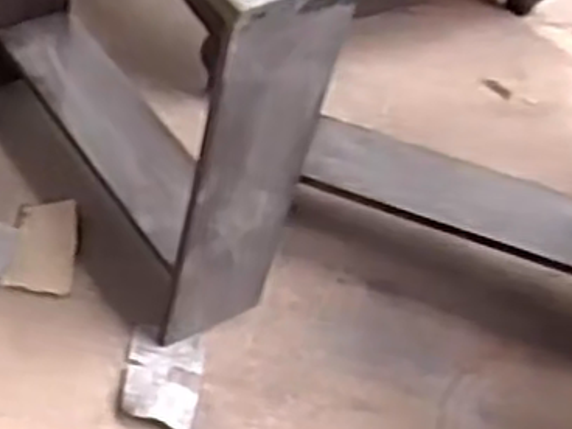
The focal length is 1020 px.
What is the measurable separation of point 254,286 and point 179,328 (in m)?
0.083

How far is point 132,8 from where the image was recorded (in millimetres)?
1336

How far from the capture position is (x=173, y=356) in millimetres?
955

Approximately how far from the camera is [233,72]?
0.722 meters

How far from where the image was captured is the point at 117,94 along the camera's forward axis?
1078 millimetres

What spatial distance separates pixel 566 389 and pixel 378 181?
0.877 ft

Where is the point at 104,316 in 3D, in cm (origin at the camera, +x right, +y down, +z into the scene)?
(-17.5, 9.8, 97.3)

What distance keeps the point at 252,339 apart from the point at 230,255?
112mm

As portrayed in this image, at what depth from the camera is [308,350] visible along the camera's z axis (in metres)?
0.987

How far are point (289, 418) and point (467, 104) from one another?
500mm

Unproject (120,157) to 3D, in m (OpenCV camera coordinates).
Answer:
(-0.168, -0.057, 1.019)

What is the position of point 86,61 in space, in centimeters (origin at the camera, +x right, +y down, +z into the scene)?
(-22.0, -16.8, 109.9)

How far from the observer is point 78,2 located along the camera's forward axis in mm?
1322

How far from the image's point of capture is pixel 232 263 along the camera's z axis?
925 mm

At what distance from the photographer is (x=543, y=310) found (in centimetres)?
107.3

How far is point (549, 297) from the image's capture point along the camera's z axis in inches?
42.26

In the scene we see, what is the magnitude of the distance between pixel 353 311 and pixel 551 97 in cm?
43.8
